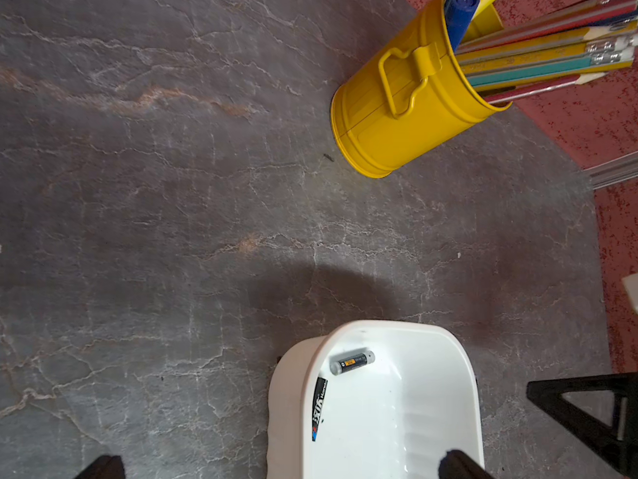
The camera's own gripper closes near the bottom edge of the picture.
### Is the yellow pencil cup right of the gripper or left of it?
right

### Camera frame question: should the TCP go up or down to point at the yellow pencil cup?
up

